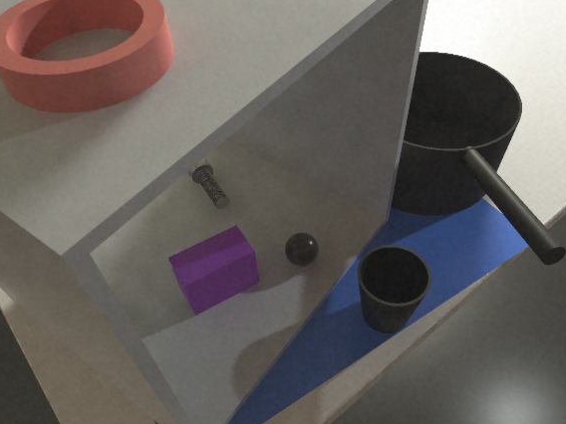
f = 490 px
What's the camera's distance to the ball located at (301, 249)? Answer in a sentence.
The ball located at (301, 249) has a depth from the camera of 55.4cm.

How far back from the lens is the pot located at (462, 119)? Answer in a sentence.
The distance from the camera to the pot located at (462, 119) is 72.3cm.

Guess how far the bolt located at (209, 183) is from the lens. Answer in a sentence.
The z-distance from the camera to the bolt located at (209, 183) is 64.5cm.

